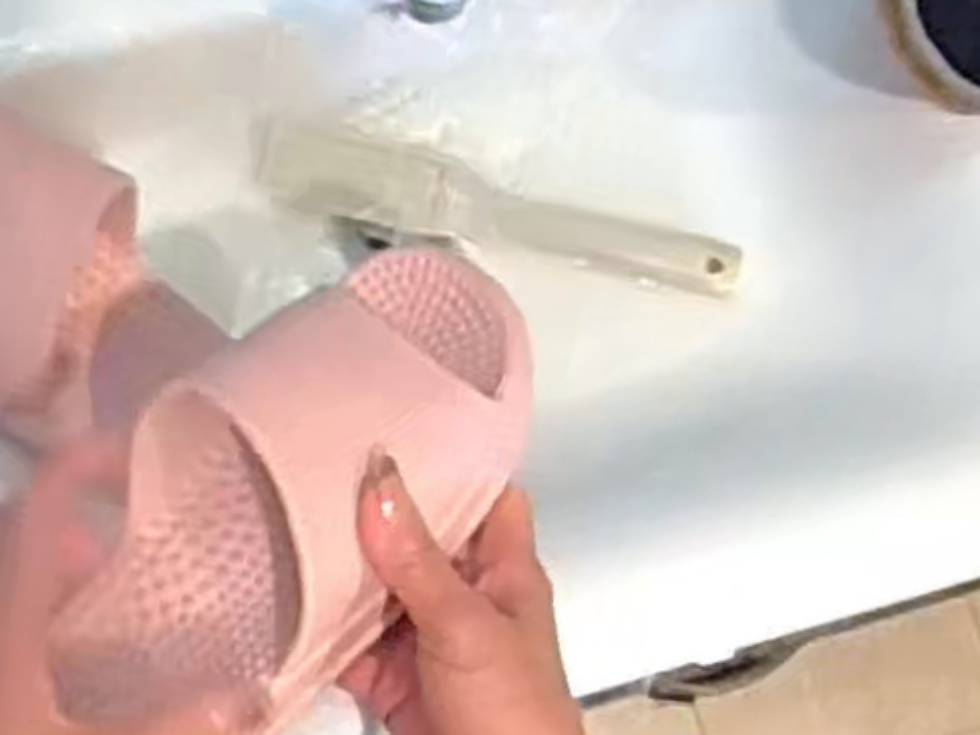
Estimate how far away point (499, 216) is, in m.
0.644
